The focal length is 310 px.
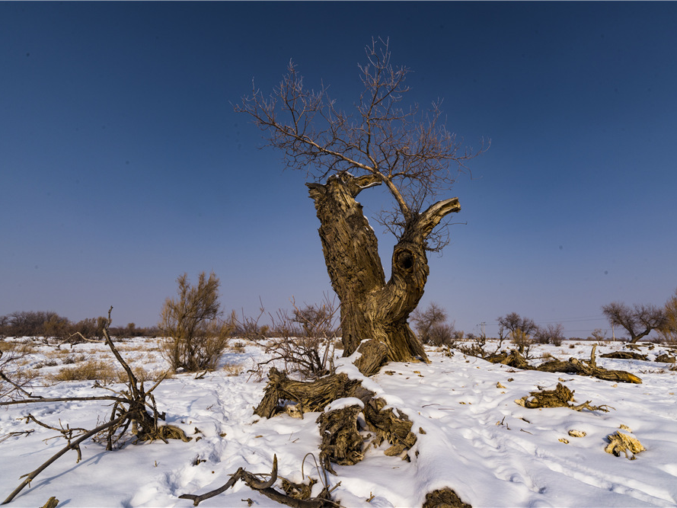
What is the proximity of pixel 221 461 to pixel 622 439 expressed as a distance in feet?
11.8

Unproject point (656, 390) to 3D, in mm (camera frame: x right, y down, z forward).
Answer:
(5068, 2181, 4655)

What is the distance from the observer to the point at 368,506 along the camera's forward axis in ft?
6.61

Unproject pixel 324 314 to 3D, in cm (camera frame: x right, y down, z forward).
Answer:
(-21, 104, 524)

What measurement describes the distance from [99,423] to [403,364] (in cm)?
500

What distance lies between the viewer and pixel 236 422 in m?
4.15

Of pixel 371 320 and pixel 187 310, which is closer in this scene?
pixel 371 320

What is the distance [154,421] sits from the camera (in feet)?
10.7

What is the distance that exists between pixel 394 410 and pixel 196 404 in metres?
3.31

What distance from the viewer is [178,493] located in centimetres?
230

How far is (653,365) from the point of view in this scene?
8.36 metres

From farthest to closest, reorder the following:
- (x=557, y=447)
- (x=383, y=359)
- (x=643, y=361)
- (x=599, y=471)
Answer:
(x=643, y=361) → (x=383, y=359) → (x=557, y=447) → (x=599, y=471)

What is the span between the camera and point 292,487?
2206mm

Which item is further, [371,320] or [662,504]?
[371,320]

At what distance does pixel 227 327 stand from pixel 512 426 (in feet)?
30.5

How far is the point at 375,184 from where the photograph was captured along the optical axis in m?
8.20

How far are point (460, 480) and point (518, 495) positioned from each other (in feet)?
1.27

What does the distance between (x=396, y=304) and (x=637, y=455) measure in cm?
422

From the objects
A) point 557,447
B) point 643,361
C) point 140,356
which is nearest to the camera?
point 557,447

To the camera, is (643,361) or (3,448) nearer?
(3,448)

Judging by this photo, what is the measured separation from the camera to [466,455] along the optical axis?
255cm

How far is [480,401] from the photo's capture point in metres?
4.16

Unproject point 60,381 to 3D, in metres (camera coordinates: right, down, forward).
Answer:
(-6.21, 2.89, 7.29)
